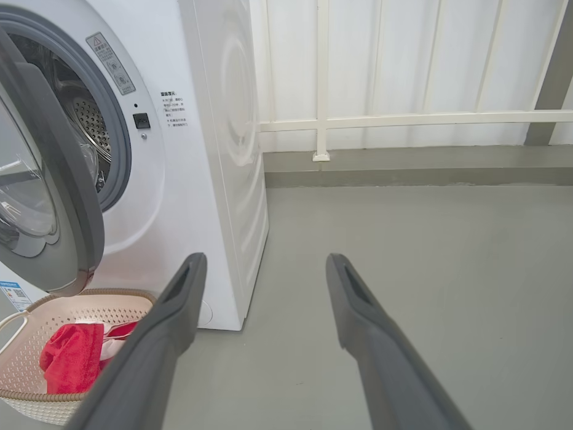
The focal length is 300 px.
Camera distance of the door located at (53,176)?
27.6 centimetres

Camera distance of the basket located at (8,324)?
49.8 centimetres

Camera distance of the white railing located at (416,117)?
112.9 centimetres

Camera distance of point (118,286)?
56.2 centimetres

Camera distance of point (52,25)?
34.0 centimetres

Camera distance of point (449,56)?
106.3 centimetres

